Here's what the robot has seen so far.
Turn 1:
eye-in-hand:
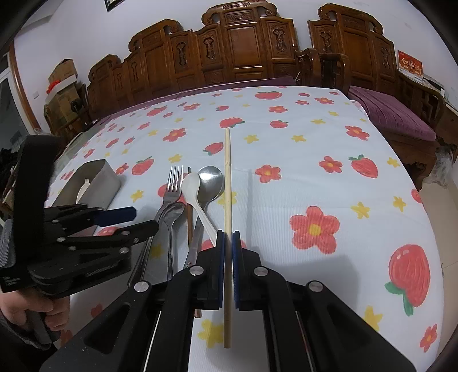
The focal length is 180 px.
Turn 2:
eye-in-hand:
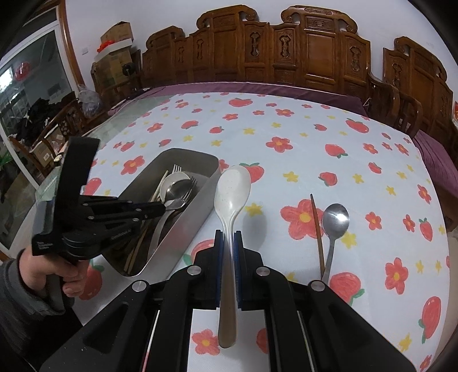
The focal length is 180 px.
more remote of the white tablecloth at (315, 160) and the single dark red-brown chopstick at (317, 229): The white tablecloth
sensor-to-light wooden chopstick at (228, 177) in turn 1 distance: 14.9 cm
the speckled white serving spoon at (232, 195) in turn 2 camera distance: 13.8 cm
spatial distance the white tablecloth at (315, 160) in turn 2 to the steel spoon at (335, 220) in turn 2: 14.5 cm
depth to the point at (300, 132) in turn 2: 37.4 cm
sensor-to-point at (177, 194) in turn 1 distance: 23.4 cm
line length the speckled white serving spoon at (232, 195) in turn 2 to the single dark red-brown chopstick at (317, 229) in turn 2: 15.1 cm
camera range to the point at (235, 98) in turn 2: 56.6 cm
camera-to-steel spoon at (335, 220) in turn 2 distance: 20.3 cm
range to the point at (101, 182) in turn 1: 23.4 cm
